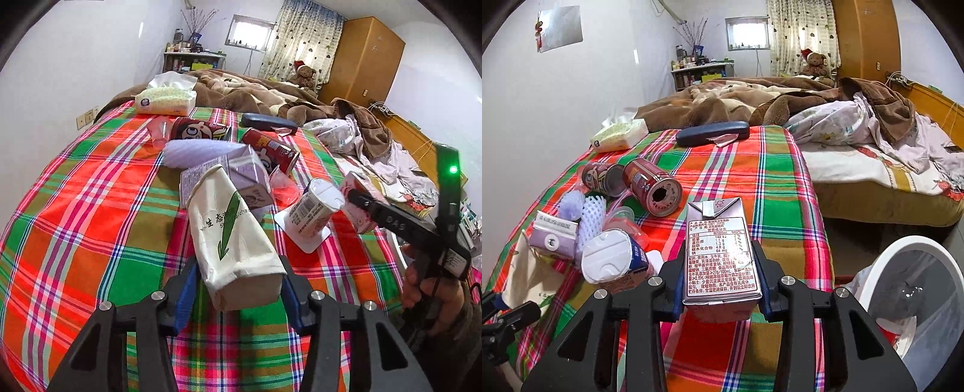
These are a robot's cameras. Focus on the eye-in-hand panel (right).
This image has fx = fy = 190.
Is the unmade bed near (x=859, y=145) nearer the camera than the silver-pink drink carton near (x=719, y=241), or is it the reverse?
the silver-pink drink carton
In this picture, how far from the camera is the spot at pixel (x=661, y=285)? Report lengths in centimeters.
~7.4 cm
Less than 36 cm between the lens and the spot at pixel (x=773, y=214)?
yes
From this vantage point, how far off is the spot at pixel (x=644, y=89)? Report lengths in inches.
~59.5 in
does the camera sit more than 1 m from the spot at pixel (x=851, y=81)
no
